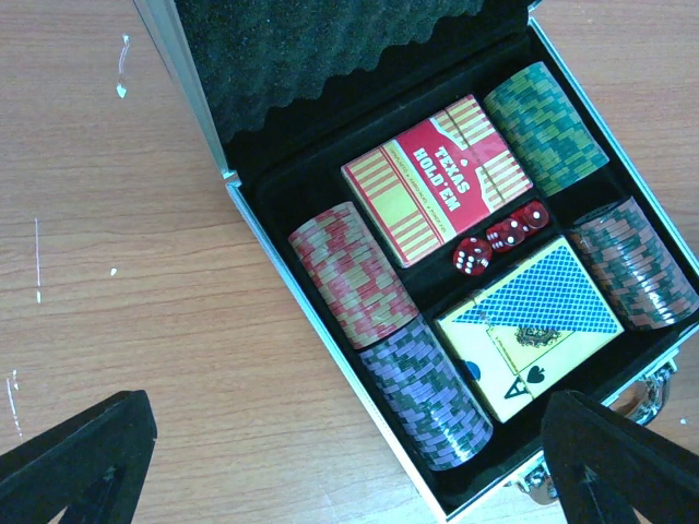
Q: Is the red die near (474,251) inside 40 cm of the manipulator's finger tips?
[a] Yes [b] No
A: [a]
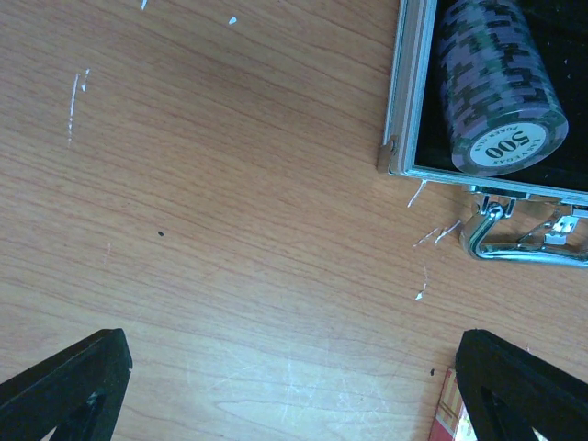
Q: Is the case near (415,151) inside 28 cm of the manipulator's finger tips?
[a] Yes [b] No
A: [a]
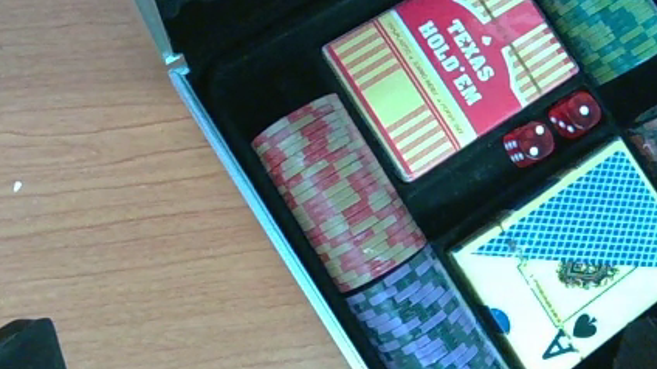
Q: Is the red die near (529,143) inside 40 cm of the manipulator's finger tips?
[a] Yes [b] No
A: [a]
